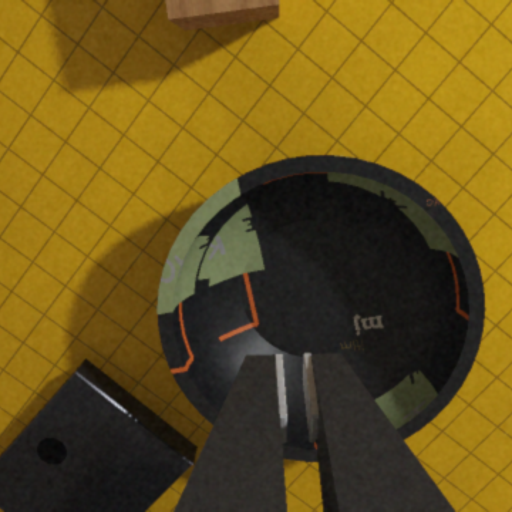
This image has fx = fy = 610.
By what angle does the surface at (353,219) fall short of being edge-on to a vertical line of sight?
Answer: about 56°
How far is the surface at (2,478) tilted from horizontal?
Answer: about 0°
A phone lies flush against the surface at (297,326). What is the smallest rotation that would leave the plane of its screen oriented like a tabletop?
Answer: about 0°
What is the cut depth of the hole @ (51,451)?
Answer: about 9 mm
